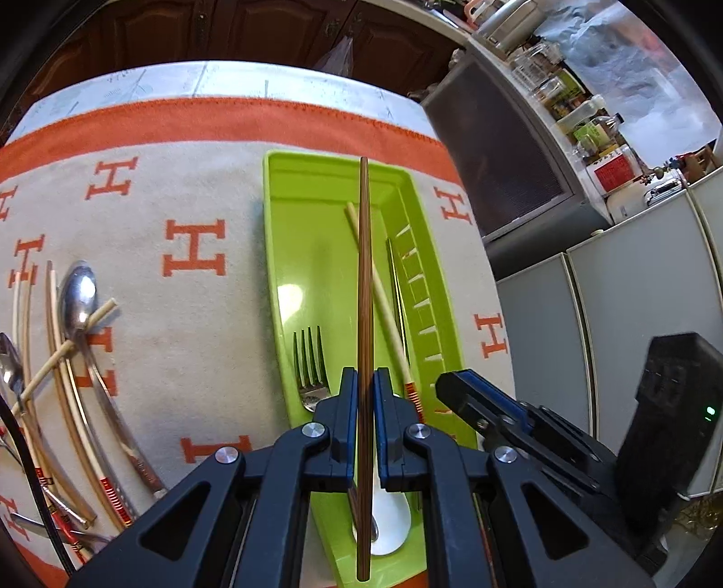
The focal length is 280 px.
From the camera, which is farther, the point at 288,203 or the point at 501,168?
the point at 501,168

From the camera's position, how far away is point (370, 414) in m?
0.11

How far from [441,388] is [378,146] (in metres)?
0.25

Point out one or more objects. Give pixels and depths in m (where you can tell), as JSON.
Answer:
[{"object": "red label", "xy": [611, 174]}, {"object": "green tray", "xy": [280, 253], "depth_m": 0.189}, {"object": "pale cloth", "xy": [217, 344], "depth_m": 0.157}]

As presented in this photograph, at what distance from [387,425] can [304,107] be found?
307 mm

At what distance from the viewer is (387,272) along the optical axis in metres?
0.22

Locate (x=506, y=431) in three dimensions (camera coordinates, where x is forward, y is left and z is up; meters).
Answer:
(0.099, -0.063, -0.054)

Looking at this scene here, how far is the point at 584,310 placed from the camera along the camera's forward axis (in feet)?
1.36

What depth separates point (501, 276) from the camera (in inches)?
26.37

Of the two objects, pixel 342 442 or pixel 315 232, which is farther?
pixel 315 232

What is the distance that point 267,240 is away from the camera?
0.14 m

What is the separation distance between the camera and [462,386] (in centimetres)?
13.9

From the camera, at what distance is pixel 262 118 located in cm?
21.6

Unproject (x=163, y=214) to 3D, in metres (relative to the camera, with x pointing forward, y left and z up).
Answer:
(0.159, 0.144, 0.068)

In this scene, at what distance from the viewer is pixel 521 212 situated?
51.4cm

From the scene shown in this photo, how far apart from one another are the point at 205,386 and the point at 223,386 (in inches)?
0.47

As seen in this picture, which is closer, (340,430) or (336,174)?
(340,430)

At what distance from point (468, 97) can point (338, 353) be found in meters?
0.81
